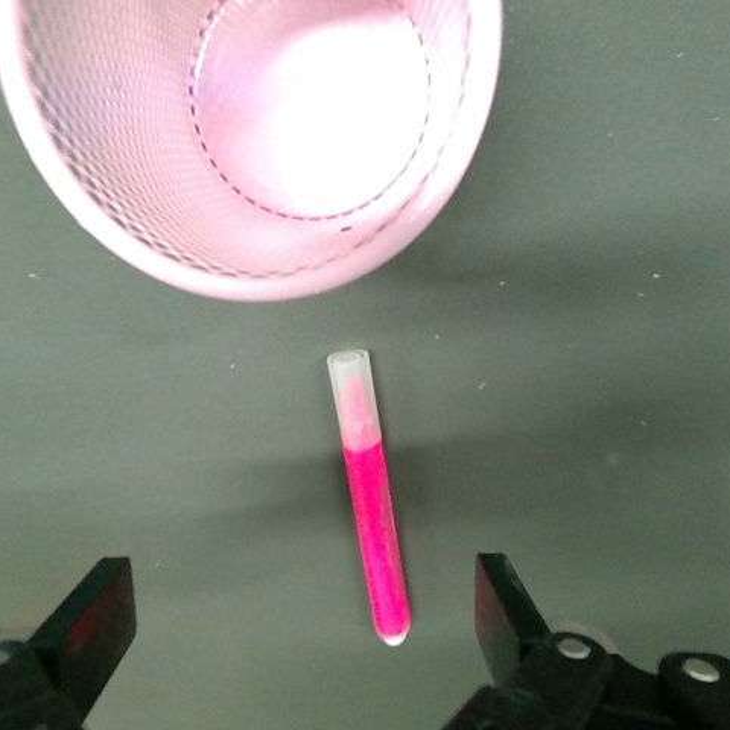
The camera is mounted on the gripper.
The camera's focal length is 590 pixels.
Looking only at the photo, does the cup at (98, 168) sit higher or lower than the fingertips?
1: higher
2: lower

1

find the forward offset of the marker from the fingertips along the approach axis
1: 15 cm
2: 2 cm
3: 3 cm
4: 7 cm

4

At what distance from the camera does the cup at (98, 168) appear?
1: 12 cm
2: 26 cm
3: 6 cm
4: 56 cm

1

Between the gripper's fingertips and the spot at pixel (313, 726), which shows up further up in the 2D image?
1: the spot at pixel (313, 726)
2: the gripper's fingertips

2

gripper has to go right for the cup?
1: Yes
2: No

2

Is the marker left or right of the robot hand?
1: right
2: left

1

